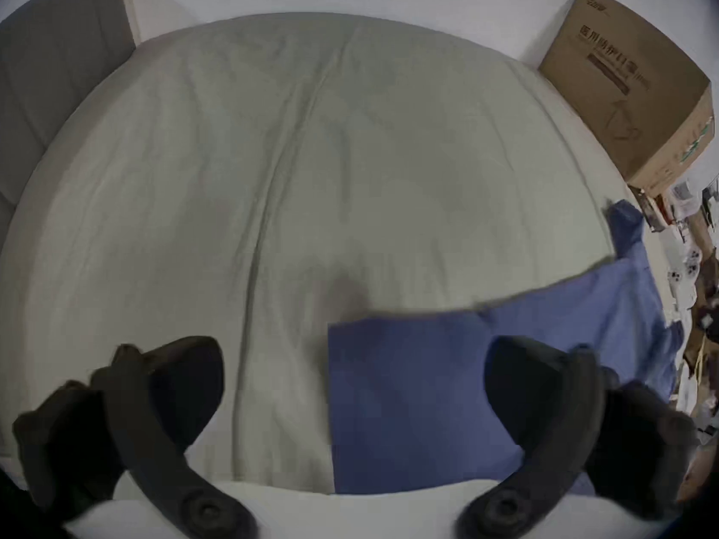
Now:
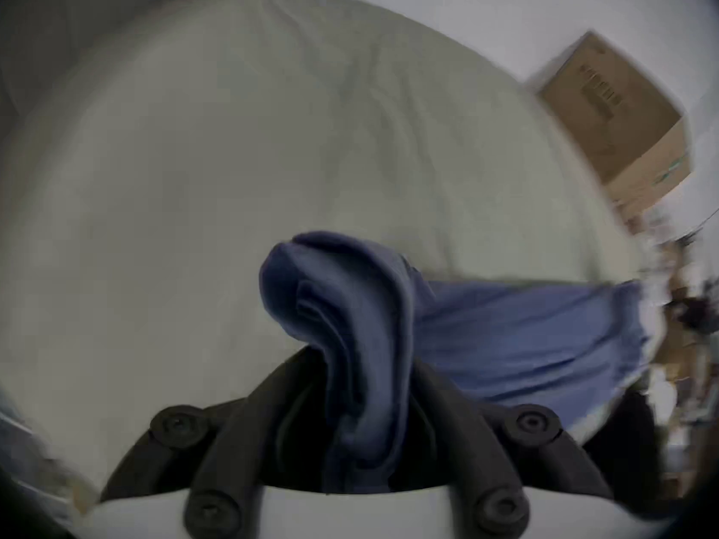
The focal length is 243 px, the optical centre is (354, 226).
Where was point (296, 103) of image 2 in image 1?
[159, 287]
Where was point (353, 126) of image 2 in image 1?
[230, 320]
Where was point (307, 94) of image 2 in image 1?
[171, 261]
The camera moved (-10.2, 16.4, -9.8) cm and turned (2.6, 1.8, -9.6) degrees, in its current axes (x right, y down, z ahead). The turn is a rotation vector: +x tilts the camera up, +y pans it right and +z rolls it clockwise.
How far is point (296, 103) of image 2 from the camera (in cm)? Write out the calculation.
Same point in image 1: (159, 287)
Lens distortion: too large to triangulate
Depth by eye ≈ 24.1 cm
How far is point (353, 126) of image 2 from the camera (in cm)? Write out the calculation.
Same point in image 1: (230, 320)
Lens distortion: too large to triangulate
Depth by eye ≈ 24.3 cm
